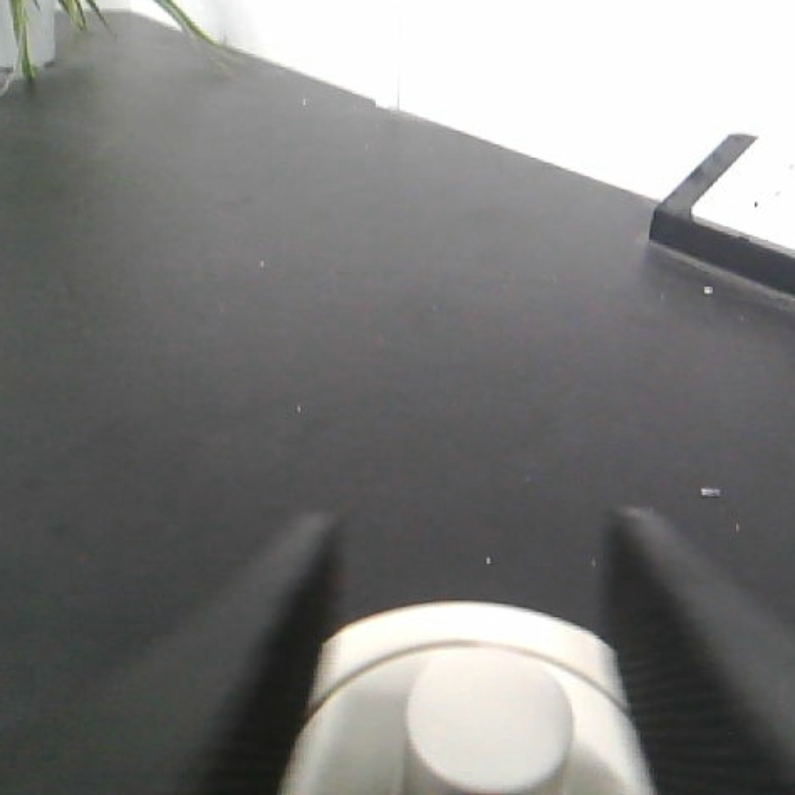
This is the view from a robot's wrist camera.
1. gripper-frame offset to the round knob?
0.2 centimetres right; 1.0 centimetres down; 1.8 centimetres back
